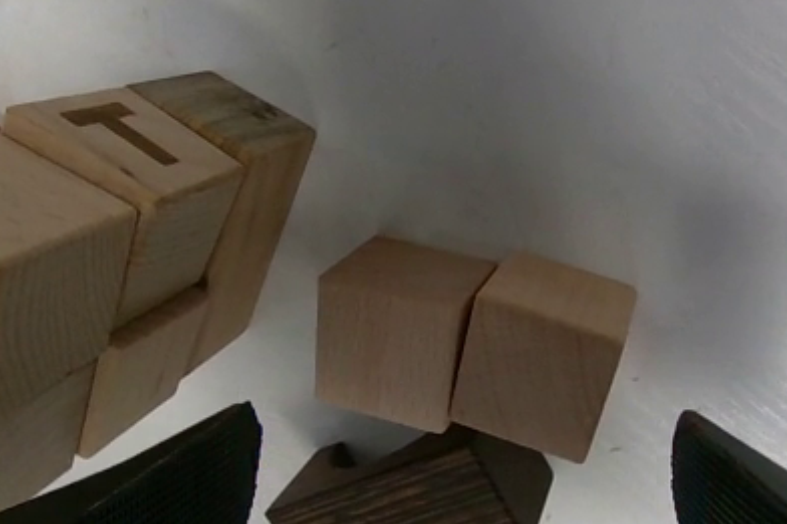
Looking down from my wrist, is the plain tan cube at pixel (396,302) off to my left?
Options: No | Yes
Yes
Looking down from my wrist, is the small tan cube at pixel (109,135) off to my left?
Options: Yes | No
Yes
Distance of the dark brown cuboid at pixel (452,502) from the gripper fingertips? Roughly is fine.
3 cm.
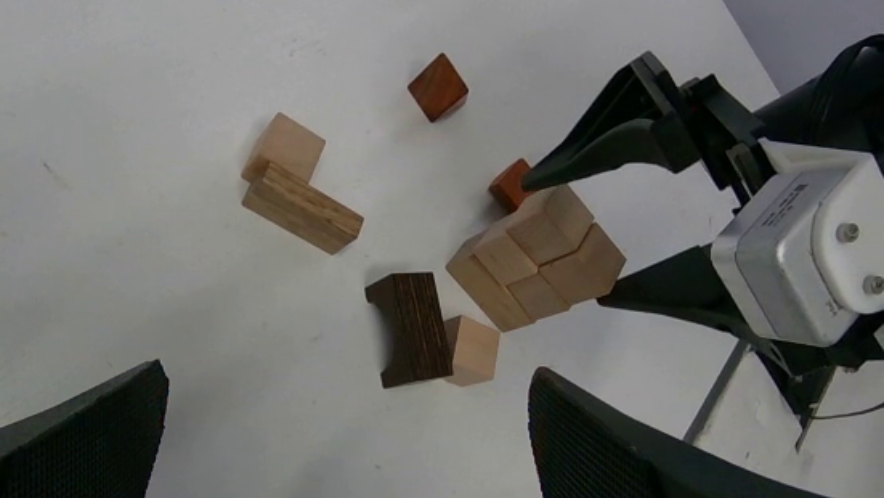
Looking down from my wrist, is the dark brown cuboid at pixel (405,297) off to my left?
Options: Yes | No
No
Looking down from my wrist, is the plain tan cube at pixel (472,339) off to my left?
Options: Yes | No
No
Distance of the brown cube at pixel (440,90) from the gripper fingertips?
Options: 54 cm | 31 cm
31 cm
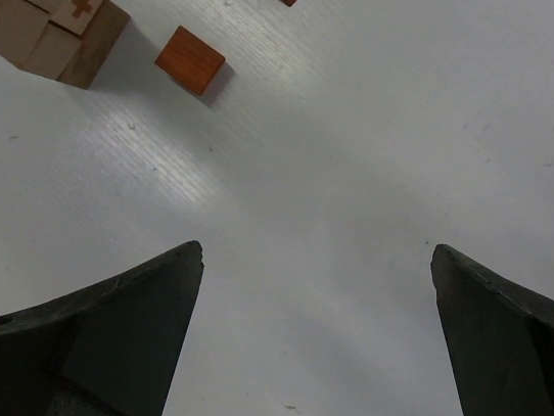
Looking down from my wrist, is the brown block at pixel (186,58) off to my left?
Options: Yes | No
Yes
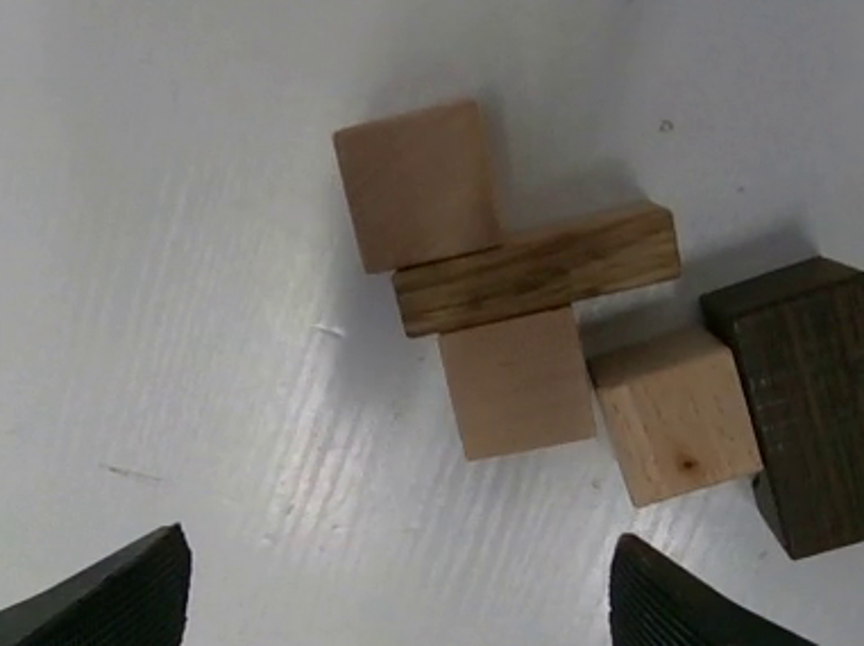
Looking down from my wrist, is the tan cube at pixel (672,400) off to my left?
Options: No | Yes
No
